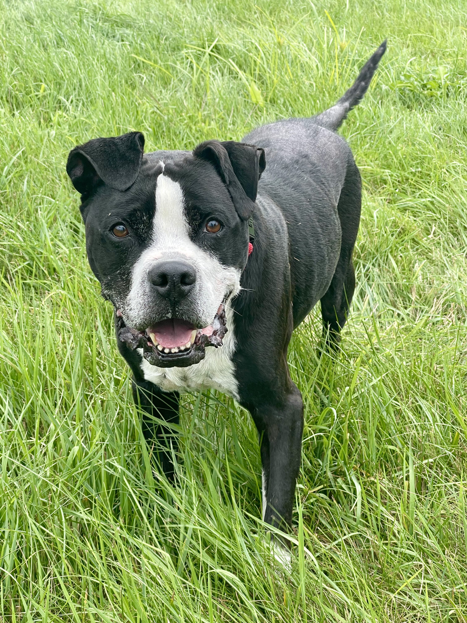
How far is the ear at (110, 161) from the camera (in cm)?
119.5
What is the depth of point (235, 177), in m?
1.17
